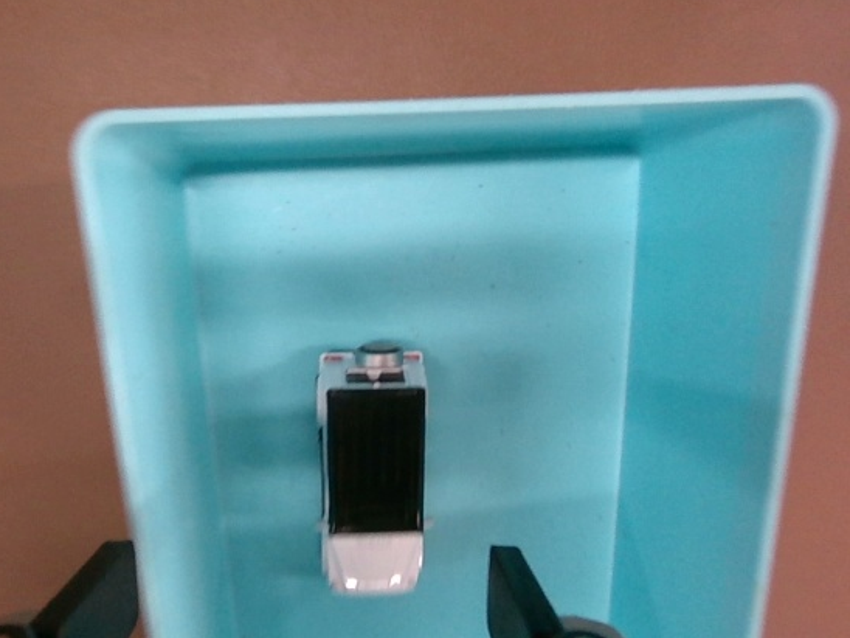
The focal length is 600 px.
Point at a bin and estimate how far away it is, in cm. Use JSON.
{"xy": [433, 112], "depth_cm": 18.6}
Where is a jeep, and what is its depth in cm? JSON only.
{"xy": [376, 472], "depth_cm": 26.5}
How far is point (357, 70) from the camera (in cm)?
27.3
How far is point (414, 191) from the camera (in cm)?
28.7
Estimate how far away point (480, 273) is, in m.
0.300
